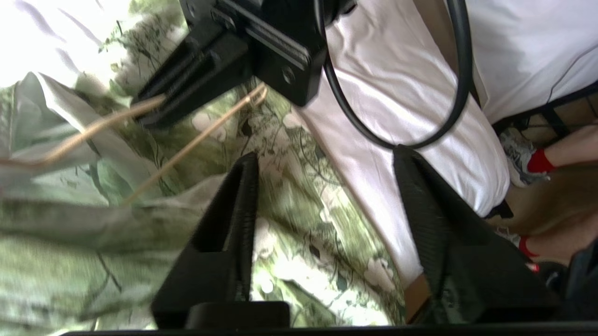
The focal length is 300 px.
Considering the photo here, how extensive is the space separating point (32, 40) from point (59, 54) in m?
0.027

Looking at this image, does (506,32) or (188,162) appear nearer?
(188,162)

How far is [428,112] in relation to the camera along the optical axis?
1.450 ft

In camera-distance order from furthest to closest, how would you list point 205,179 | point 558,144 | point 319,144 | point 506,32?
1. point 558,144
2. point 506,32
3. point 319,144
4. point 205,179

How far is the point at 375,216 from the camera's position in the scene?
0.382m

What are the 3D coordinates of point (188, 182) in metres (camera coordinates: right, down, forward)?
(-0.114, 0.012, 0.320)

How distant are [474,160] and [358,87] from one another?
215 millimetres

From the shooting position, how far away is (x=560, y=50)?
0.781 meters

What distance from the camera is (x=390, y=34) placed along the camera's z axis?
45.7 cm

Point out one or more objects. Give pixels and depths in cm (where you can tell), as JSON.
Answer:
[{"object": "red sock", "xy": [537, 161], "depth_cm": 105.3}, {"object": "hanger", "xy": [196, 140]}, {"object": "shirt", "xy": [289, 224], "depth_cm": 34.6}]

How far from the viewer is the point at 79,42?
0.324 metres

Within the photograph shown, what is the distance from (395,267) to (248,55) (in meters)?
0.322

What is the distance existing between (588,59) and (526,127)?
39.5 centimetres

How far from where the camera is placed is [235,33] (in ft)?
0.561

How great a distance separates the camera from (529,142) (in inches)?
43.86

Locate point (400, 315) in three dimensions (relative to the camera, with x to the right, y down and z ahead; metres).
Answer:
(0.121, 0.169, 0.352)

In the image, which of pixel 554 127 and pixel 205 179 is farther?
pixel 554 127

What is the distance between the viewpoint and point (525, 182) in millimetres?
1106
